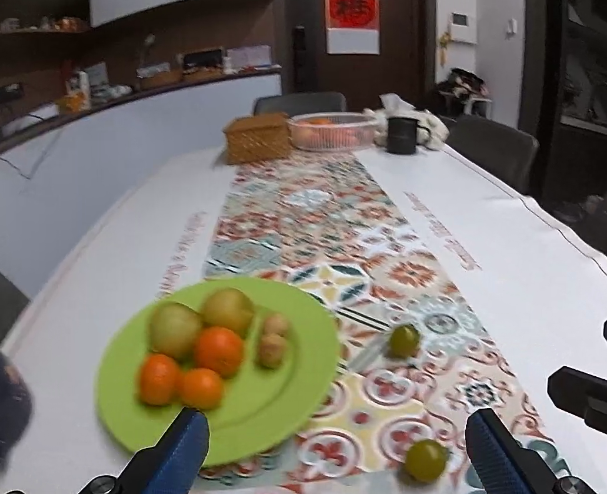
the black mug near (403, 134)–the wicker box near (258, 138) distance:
14.3 inches.
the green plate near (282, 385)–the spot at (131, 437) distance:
5.0 inches.
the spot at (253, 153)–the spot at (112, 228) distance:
15.8 inches.
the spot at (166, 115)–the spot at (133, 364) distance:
71.9 inches.
